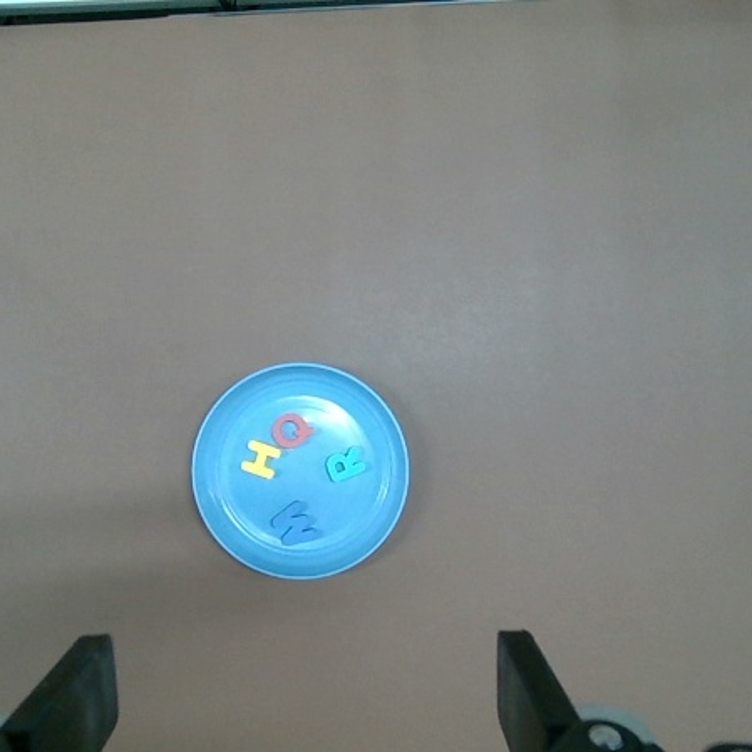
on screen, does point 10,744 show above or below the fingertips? below
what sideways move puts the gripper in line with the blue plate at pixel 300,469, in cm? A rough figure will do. 3 to the left
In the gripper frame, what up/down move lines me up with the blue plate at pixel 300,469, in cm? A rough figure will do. 5 down
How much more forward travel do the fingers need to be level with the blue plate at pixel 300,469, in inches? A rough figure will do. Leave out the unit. 17
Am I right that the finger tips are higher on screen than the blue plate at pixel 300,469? no
